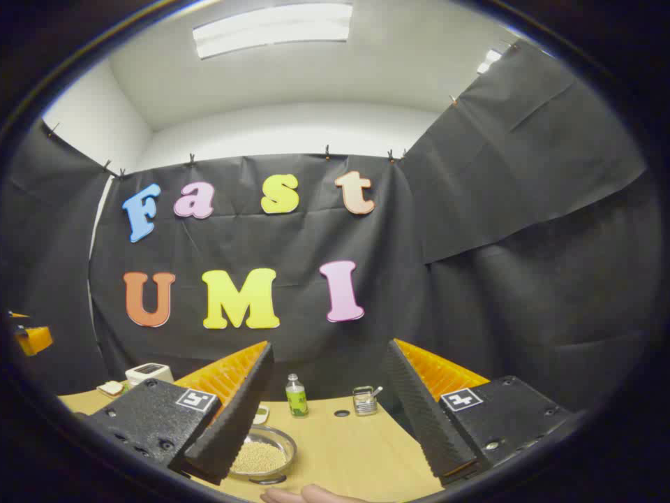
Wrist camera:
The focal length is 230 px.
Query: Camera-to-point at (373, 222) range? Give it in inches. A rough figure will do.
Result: 43
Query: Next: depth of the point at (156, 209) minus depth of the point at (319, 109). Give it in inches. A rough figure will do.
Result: -35
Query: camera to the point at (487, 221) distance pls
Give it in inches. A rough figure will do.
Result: 27
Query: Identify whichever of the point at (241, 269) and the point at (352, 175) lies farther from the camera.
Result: point at (352, 175)
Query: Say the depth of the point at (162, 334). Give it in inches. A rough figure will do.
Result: 29
